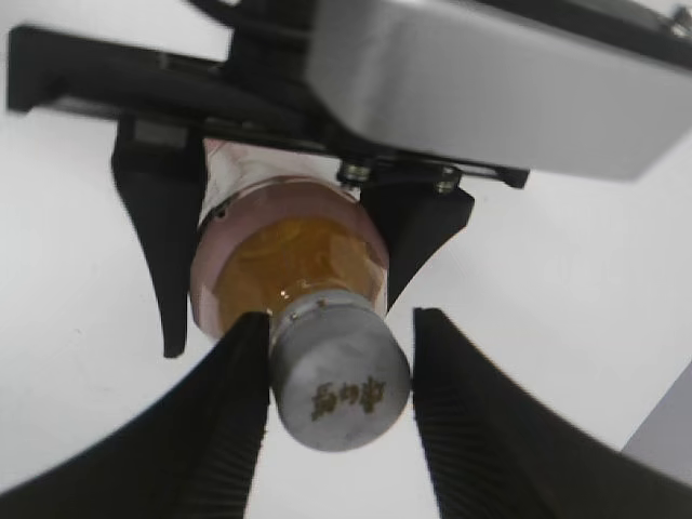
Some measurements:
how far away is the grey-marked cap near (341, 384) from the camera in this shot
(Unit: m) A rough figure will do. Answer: 0.10 m
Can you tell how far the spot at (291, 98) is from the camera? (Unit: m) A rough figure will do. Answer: 0.12 m
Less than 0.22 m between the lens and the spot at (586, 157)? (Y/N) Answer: Y
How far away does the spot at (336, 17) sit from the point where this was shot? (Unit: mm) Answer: 75 mm
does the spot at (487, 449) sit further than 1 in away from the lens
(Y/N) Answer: Y
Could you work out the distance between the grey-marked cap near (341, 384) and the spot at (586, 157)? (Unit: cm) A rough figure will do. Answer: 6 cm
